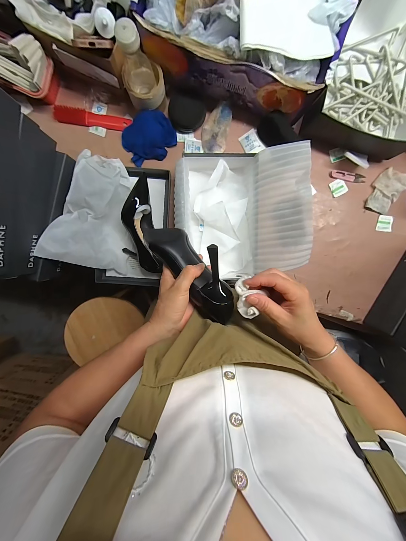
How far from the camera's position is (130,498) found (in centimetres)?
14.4

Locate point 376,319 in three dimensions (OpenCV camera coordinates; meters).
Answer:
(0.498, 0.141, 0.584)

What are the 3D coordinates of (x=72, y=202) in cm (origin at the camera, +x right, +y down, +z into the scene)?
(-29.6, -15.4, 46.2)

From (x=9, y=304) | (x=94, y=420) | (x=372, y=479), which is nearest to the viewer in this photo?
(x=372, y=479)

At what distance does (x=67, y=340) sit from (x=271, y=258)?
2.307 ft

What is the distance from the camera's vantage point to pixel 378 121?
1.726 ft

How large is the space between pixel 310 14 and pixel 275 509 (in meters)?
0.71

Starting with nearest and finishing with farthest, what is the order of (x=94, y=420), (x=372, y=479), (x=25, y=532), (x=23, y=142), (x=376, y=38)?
(x=25, y=532), (x=372, y=479), (x=94, y=420), (x=23, y=142), (x=376, y=38)

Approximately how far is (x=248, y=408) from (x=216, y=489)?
0.06 meters

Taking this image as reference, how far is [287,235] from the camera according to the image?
1.453 ft

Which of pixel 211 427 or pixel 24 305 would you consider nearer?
pixel 211 427

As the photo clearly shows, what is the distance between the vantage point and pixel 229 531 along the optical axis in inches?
5.22

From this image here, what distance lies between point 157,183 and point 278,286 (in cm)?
42.3

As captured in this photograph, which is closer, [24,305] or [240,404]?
[240,404]

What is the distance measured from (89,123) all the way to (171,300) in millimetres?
554

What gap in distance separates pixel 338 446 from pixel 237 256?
1.427 ft

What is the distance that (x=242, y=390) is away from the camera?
20.9 cm

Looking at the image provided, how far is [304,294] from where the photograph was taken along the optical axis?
26.7cm

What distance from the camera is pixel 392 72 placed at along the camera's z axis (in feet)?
1.61

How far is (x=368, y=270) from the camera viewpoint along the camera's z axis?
0.60m

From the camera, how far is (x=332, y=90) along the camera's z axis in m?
0.52

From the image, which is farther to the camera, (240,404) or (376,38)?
(376,38)

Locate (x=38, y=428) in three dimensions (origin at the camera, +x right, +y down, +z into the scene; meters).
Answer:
(-0.185, 0.178, 0.230)
